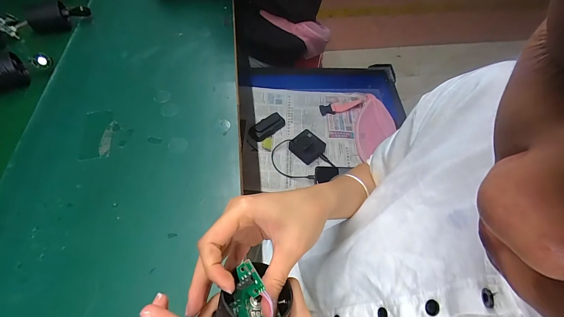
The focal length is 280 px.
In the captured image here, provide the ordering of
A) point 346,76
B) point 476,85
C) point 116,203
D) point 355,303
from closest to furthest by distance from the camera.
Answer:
point 476,85 → point 355,303 → point 116,203 → point 346,76

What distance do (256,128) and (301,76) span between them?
235 millimetres

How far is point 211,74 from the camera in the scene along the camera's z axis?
1.853 ft

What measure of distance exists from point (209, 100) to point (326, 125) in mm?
423

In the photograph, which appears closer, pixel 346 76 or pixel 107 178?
pixel 107 178

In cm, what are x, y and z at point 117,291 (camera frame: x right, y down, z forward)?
(-19.6, 15.9, 33.4)

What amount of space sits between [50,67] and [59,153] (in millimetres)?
232

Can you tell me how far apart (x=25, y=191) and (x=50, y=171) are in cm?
4.0

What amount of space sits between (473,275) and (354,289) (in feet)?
0.436

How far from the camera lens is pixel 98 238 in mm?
367

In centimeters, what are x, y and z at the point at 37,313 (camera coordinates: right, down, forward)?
(-27.8, 17.7, 31.9)

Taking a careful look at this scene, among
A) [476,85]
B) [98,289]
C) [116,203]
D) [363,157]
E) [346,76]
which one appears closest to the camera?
[476,85]

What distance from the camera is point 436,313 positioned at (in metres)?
0.223

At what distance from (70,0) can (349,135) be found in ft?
2.758

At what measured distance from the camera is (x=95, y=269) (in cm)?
34.7

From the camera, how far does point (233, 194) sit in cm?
40.9

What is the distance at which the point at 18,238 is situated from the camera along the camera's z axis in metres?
0.363

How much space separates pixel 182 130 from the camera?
0.470m

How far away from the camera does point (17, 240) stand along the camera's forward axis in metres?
0.361

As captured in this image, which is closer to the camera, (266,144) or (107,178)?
(107,178)

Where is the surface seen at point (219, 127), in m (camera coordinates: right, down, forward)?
(-0.105, -0.052, 0.476)

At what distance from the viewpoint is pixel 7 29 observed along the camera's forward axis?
1.980 ft

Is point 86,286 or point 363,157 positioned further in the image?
point 363,157
